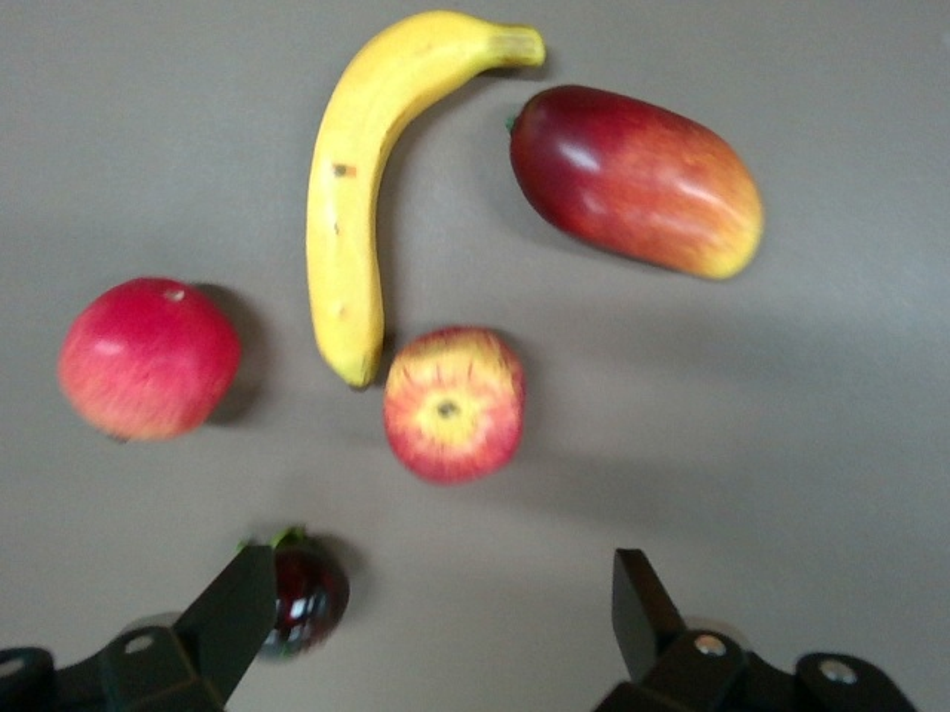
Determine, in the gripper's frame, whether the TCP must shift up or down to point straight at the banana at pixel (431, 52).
Up
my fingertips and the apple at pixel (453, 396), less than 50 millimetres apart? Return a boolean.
False
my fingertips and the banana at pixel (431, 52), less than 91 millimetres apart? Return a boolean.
False
